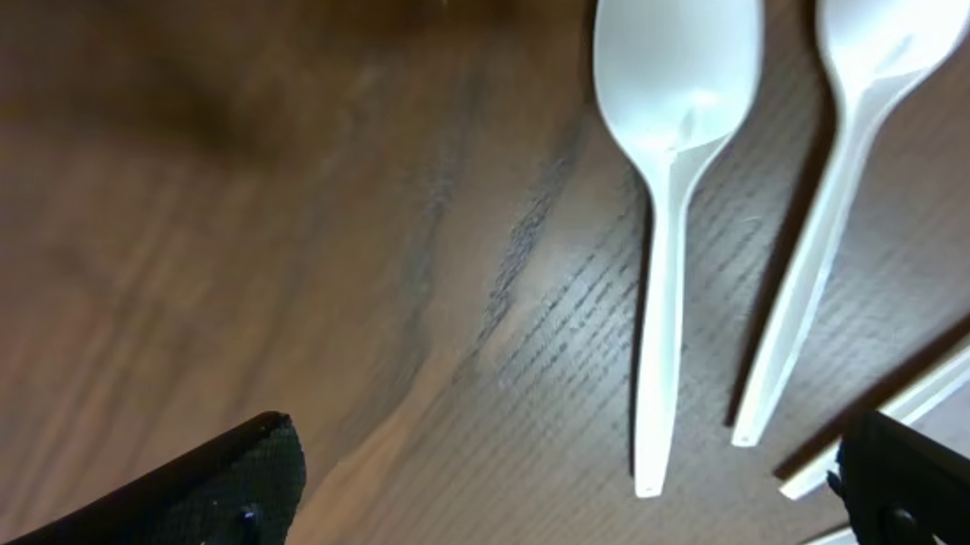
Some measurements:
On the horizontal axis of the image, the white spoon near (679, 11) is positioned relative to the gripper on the right.
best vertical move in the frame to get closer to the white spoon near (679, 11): up
